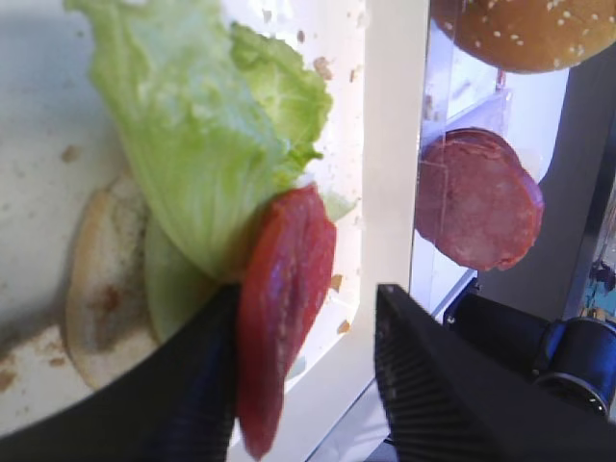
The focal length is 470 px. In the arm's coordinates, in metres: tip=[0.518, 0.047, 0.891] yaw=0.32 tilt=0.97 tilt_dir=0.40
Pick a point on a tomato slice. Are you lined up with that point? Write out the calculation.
Tomato slice: at (287, 279)
Spot straight below the gripper: (180, 271)
Error right in the image: about -0.007 m (as if seen from straight overhead; perspective puts the point's pixel right of the landing spot)
Error up in the image: about 0.014 m
Image right, in the arm's axes = (cos(yaw), sin(yaw)) = (cos(0.32), sin(0.32)) = (0.949, 0.315)
Image up, in the arm's axes = (-sin(yaw), cos(yaw)) = (-0.315, 0.949)
Move = error right * image right + error up * image up = -0.007 * (0.949, 0.315) + 0.014 * (-0.315, 0.949) = (-0.011, 0.011) m
Target = tip + move = (0.518, 0.047) + (-0.011, 0.011) = (0.507, 0.058) m
Distance to move = sqrt((-0.011)^2 + 0.011^2) = 0.016 m
Lined up (within 0.02 m)? 0.016 < 0.02, so yes
